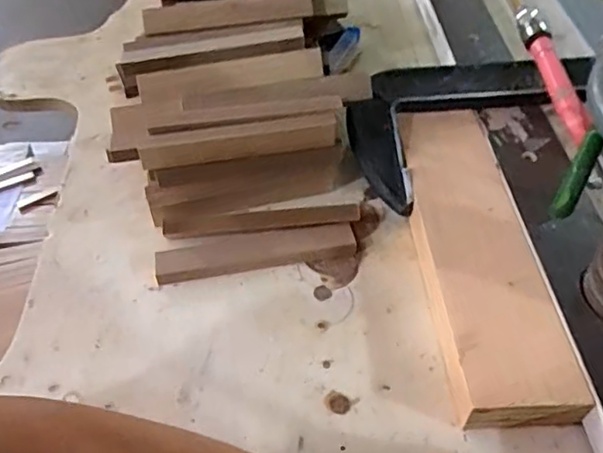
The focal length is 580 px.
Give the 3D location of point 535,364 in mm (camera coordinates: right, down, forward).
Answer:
(162, 96, 410)

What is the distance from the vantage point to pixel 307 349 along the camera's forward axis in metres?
0.462

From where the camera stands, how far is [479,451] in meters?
0.403

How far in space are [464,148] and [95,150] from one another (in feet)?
1.252

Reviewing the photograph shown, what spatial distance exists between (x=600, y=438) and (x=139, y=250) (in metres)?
0.389

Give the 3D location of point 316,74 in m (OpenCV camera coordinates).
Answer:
(0.014, -0.145, 0.565)

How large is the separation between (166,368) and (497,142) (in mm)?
380

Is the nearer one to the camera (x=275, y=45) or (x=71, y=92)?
(x=275, y=45)

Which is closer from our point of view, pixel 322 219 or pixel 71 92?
pixel 322 219

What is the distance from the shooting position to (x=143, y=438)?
1.017 ft

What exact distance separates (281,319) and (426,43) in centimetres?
49.2

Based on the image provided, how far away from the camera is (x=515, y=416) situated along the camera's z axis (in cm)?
40.5

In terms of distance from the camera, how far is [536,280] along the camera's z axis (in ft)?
1.517

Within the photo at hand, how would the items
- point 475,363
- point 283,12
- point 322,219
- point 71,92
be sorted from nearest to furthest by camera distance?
point 475,363 → point 322,219 → point 283,12 → point 71,92

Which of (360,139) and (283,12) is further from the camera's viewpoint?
(283,12)

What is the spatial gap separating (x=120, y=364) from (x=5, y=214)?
140.8cm

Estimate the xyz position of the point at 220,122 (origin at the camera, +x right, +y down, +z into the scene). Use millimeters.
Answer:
(-73, -94, 525)

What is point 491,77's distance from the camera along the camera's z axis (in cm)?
61.5

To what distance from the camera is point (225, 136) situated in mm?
518

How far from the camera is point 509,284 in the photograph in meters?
0.463

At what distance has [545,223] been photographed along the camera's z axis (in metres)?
0.507

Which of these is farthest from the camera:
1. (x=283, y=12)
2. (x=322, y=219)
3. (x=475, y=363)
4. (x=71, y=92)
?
(x=71, y=92)

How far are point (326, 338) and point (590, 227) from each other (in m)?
0.238
